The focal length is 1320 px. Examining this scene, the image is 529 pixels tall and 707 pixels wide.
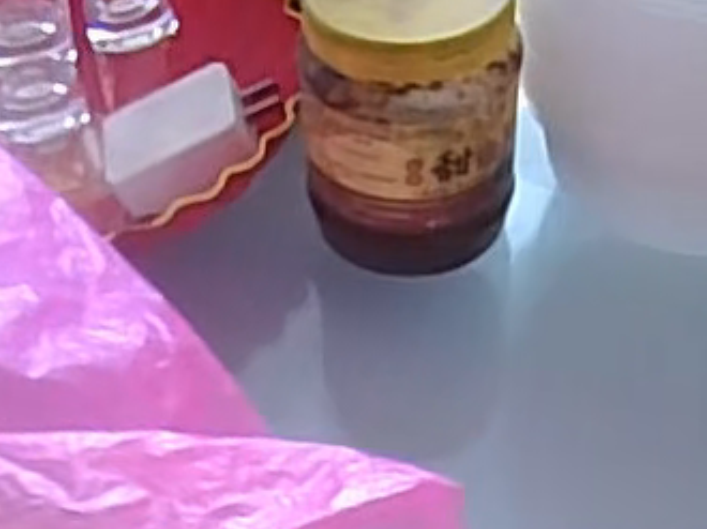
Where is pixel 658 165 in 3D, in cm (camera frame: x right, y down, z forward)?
(10.6, -3.4, 46.2)

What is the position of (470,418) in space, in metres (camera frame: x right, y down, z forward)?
(0.049, 0.065, 0.566)

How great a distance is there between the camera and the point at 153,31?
51.5 cm

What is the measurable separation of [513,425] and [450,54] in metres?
0.206

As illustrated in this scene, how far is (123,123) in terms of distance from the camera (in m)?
0.508

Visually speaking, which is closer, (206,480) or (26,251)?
(206,480)

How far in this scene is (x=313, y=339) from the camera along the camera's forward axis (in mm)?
540

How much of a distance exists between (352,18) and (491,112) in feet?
0.185

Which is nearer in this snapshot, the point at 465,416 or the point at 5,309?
the point at 5,309

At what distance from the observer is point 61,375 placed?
0.856 feet

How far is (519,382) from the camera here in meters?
0.561

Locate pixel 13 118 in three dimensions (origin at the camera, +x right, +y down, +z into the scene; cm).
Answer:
(-12.3, -5.3, 47.4)

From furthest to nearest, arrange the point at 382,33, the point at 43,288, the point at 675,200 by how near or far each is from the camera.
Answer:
1. the point at 675,200
2. the point at 382,33
3. the point at 43,288

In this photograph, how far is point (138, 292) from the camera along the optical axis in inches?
13.08

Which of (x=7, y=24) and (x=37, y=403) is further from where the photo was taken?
(x=7, y=24)

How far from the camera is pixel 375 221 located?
1.500ft

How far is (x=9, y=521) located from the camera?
220mm

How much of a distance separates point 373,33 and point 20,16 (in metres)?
0.170

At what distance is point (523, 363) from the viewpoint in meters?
0.558

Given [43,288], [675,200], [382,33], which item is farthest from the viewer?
[675,200]

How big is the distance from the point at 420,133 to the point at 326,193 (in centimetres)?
5.5

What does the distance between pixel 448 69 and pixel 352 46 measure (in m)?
0.031
